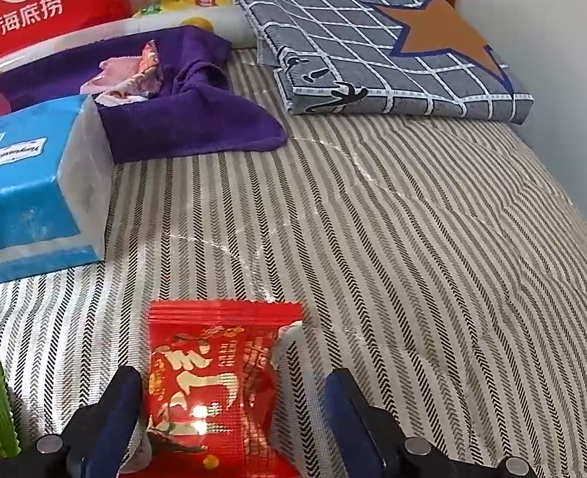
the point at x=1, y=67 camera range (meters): 0.284
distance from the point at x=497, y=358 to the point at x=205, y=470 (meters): 0.126
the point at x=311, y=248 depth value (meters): 0.171
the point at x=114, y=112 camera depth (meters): 0.183
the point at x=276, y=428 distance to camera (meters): 0.110
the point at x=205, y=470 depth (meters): 0.084
